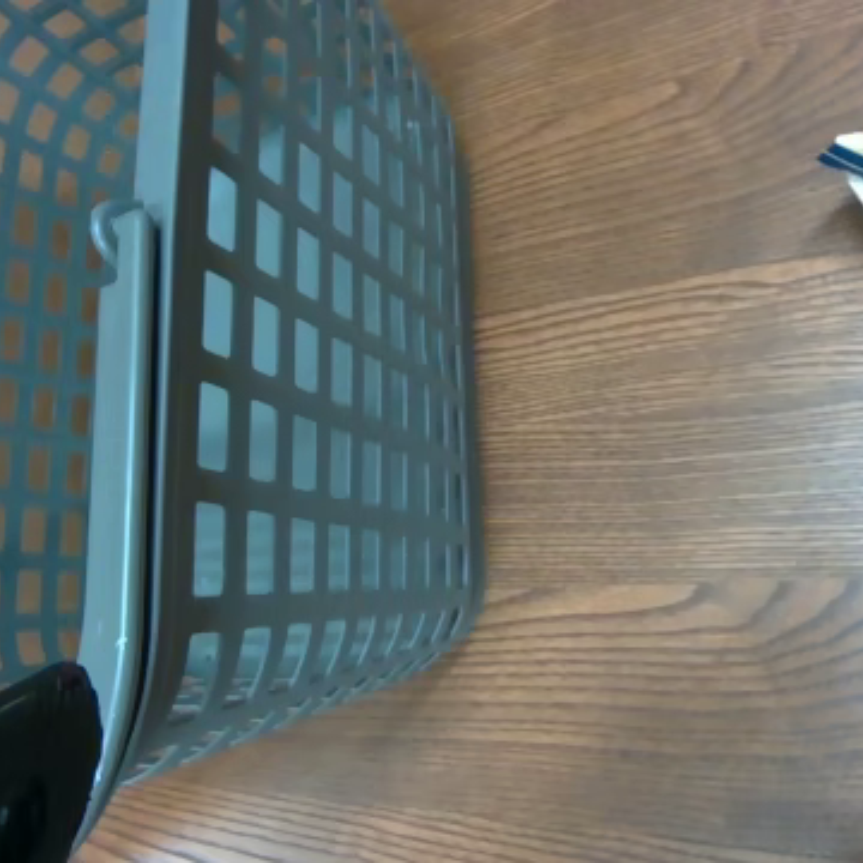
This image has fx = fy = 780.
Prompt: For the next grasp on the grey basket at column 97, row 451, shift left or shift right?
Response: left

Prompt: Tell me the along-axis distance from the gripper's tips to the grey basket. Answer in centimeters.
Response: approx. 9.9 centimetres

